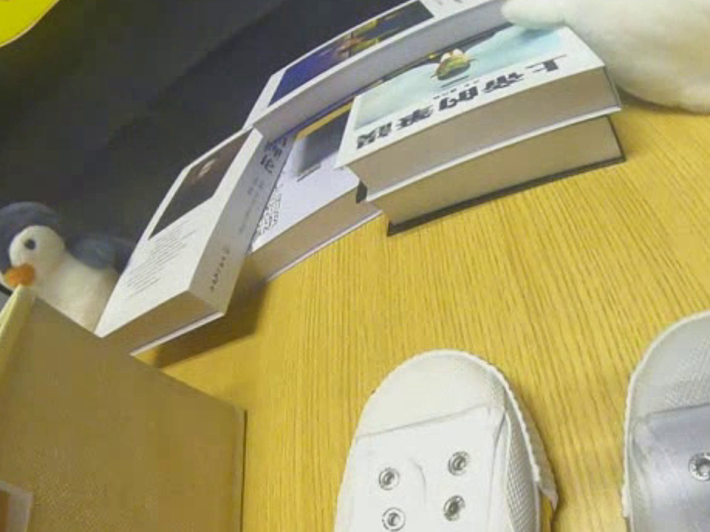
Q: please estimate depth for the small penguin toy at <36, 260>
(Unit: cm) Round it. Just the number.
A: 45
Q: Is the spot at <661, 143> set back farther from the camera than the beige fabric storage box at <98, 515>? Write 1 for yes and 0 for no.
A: 1
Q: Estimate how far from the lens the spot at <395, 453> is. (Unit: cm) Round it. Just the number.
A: 17
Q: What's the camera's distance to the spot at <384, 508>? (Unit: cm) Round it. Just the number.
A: 16
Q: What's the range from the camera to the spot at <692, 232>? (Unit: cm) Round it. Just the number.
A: 21
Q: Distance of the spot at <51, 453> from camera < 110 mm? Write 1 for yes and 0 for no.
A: 0
